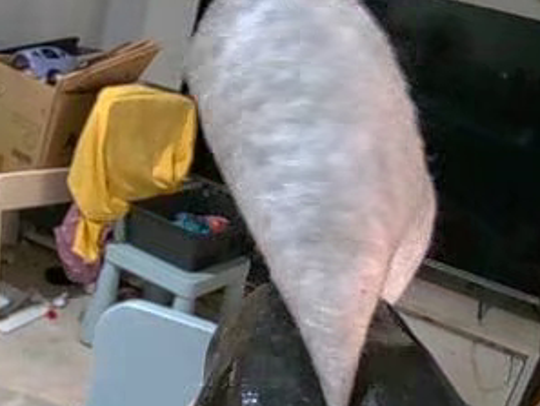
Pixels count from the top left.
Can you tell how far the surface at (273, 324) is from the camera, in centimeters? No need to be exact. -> approx. 7 cm
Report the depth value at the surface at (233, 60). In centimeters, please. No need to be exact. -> approx. 8 cm
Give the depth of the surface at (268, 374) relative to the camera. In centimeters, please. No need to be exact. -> approx. 6 cm
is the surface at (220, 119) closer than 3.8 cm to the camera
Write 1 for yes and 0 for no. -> 0
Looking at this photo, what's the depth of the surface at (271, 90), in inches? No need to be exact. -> approx. 3 in
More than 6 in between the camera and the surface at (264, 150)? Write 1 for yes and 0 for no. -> 0
